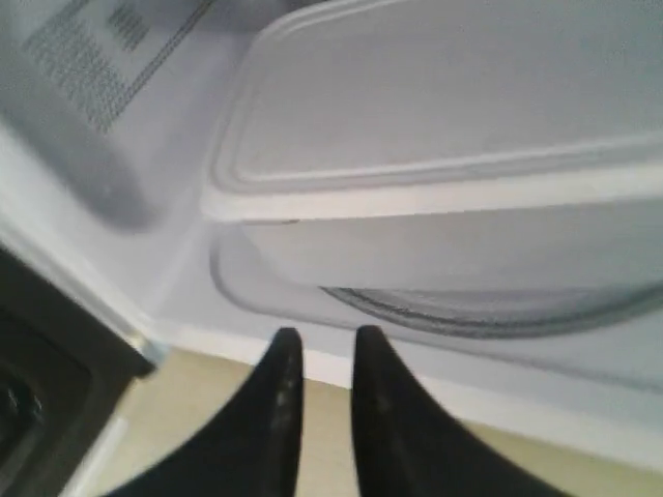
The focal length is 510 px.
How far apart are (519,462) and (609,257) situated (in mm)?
92

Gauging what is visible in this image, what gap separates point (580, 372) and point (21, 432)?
23.9 cm

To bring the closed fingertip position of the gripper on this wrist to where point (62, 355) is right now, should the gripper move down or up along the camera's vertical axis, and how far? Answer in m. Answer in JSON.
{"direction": "down", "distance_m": 0.029}

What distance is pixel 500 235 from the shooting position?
211 millimetres

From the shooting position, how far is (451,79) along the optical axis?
19.9cm

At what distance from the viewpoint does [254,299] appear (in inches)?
9.92

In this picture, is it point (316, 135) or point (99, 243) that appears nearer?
point (316, 135)

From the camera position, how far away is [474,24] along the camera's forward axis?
21.8 cm

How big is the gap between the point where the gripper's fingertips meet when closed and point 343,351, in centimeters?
9.8

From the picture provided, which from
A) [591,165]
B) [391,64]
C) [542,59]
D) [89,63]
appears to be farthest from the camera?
[89,63]

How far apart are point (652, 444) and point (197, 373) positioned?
0.219 meters

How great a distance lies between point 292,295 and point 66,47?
0.521 feet

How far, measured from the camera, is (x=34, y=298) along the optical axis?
22.8cm

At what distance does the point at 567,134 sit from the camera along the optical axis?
0.534 ft

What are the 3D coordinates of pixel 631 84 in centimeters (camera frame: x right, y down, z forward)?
(9.6, -4.6, 16.5)

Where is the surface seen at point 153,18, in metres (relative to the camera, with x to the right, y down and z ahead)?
(-0.099, -0.118, 0.291)

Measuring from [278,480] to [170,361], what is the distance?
0.852ft

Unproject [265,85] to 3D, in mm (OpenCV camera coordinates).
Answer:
(-30, -67, 242)

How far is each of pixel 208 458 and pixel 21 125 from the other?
0.652 feet

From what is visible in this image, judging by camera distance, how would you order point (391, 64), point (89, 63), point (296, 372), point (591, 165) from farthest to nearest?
point (89, 63) > point (391, 64) > point (591, 165) > point (296, 372)

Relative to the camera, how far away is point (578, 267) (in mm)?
206

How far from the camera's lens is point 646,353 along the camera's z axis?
179 millimetres

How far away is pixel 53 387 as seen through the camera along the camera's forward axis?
0.800 feet

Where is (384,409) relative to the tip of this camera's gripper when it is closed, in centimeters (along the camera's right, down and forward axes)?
(0.9, -0.3, -3.8)

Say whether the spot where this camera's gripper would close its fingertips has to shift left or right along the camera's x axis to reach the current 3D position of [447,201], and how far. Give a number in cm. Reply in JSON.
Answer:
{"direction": "right", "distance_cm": 3.9}

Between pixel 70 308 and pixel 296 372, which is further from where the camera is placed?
pixel 70 308
